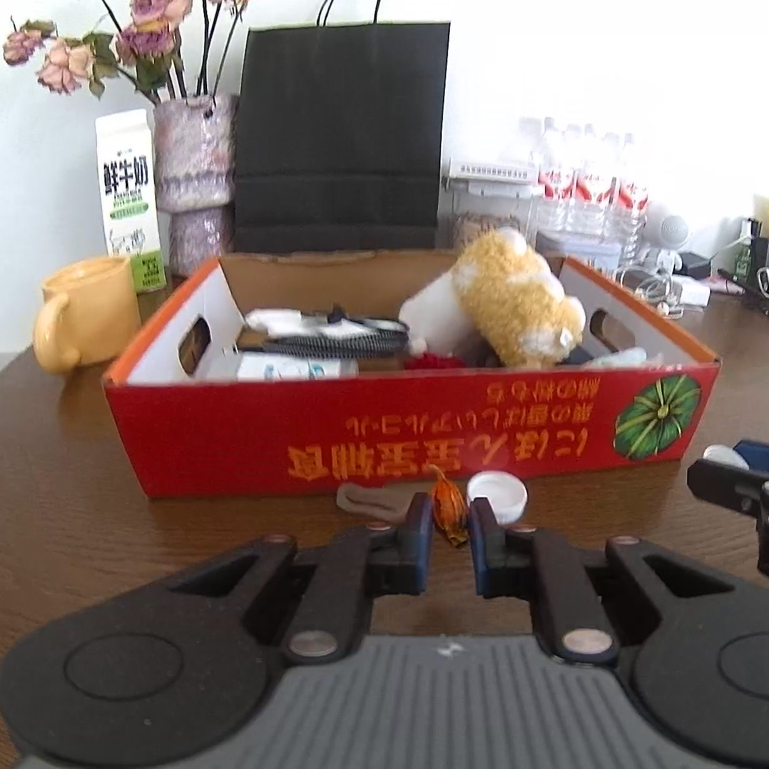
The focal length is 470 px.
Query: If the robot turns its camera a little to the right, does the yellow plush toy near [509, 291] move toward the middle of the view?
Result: Yes
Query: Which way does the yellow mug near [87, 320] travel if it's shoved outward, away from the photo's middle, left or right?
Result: Left
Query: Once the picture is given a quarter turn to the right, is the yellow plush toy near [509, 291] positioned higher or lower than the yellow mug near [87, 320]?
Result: Lower
